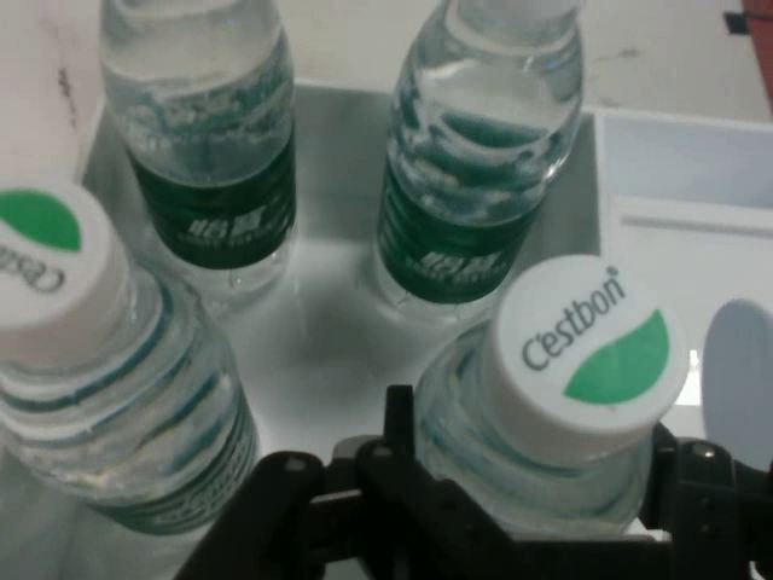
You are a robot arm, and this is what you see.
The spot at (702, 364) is 75 millimetres above the table.
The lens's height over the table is 309 millimetres.
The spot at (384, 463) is 182 millimetres above the table.
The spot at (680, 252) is 74 millimetres above the table.
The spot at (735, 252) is 75 millimetres above the table.
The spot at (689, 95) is 0 millimetres above the table.
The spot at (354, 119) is 56 millimetres above the table.
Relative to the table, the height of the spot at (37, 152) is 0 millimetres.
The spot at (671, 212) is 76 millimetres above the table.
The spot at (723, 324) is 75 millimetres above the table.
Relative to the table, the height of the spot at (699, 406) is 75 millimetres.
